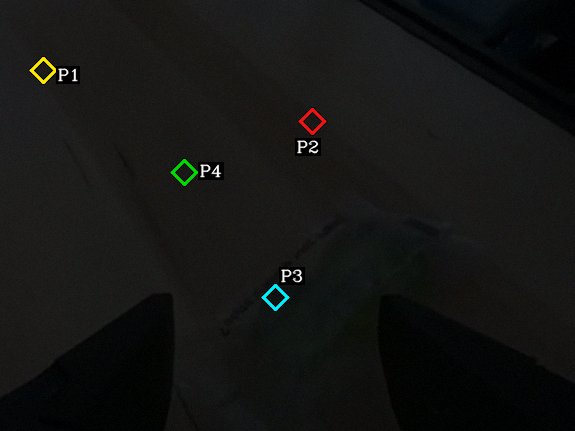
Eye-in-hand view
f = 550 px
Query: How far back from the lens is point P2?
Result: ~179 mm
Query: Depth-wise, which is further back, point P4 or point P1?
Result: point P1
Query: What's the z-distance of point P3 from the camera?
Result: ~127 mm
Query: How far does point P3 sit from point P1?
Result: ~122 mm
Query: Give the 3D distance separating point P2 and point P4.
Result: ~48 mm
